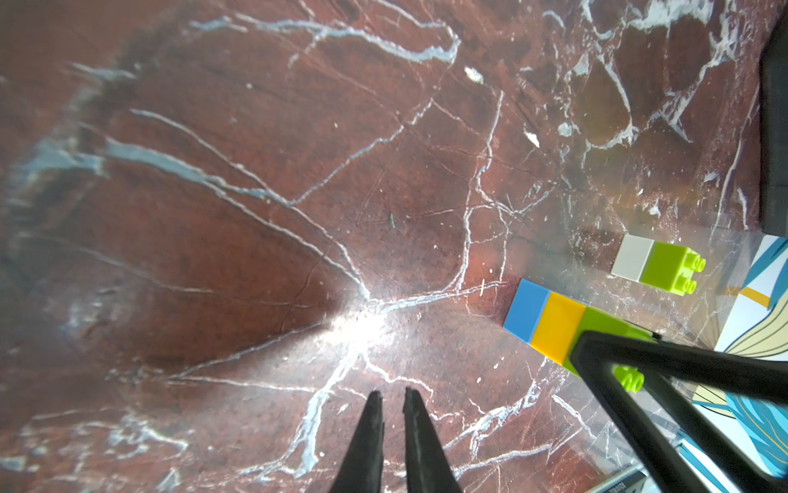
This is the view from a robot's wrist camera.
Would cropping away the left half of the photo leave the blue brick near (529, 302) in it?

yes

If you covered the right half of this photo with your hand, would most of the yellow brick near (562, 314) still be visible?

no

